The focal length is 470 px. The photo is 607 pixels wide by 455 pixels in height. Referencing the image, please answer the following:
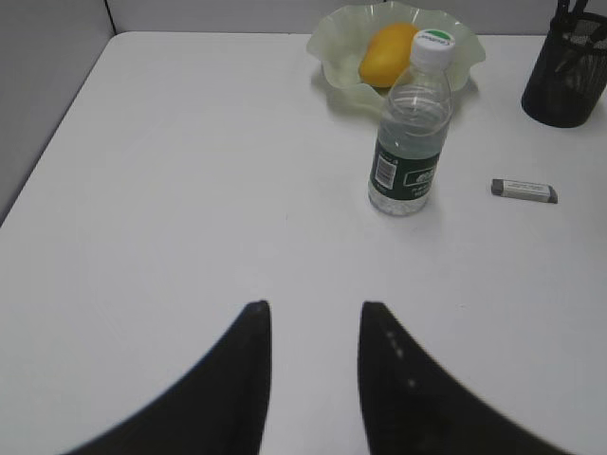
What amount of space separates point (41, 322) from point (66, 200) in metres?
0.136

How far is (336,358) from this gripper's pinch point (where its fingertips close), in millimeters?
254

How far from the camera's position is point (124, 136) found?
0.532 meters

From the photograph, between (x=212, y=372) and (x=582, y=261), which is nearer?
(x=212, y=372)

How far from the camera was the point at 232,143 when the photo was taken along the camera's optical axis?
0.525 metres

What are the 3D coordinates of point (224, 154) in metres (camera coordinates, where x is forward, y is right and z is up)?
(0.515, -0.087, 0.063)

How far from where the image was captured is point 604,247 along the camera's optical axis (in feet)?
1.412

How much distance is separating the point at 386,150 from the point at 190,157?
22.2cm

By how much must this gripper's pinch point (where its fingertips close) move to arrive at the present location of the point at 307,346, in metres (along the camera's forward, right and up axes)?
(0.247, 0.001, -0.071)

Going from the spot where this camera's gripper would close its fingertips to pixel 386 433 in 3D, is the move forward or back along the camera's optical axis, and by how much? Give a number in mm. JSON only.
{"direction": "back", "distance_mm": 32}

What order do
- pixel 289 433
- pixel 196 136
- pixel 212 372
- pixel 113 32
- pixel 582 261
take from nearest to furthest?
pixel 212 372 < pixel 289 433 < pixel 582 261 < pixel 196 136 < pixel 113 32

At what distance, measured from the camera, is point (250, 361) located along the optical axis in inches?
3.51

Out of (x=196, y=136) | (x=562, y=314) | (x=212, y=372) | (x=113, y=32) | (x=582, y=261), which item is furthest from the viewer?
(x=113, y=32)

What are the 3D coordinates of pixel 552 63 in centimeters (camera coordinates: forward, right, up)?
(51.0, 27.0, 15.9)

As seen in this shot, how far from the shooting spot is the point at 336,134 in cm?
53.7

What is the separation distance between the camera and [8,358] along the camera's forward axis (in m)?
0.359

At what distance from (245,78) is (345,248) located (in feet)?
0.985

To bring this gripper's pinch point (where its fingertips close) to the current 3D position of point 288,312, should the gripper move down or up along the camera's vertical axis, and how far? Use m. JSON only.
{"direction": "down", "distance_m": 0.049}

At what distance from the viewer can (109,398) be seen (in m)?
0.340

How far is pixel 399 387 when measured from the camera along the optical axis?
79 millimetres

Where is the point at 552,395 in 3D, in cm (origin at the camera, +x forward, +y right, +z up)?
(34.3, 18.1, -13.5)

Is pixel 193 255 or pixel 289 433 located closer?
pixel 289 433

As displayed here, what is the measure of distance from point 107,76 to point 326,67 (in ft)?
0.951

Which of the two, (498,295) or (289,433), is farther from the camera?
(498,295)

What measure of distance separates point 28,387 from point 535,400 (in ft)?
1.208

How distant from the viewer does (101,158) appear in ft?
1.668

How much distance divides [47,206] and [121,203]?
71 millimetres
